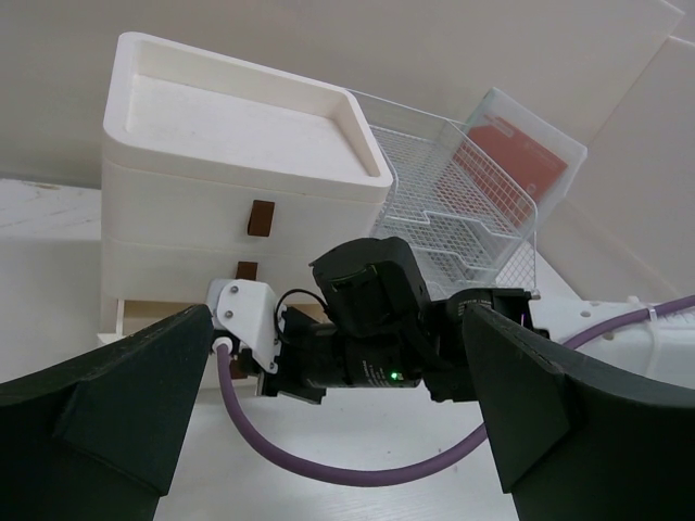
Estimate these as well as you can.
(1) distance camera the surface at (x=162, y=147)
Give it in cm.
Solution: 34.1 cm
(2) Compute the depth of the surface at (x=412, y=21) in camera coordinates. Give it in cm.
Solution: 66.5 cm
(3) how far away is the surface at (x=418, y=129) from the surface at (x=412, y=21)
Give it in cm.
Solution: 17.8 cm
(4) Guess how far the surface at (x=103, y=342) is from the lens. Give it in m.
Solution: 0.456 m
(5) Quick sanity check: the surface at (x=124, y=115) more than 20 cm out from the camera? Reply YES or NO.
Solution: YES
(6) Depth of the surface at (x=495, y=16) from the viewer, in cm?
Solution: 69.9 cm
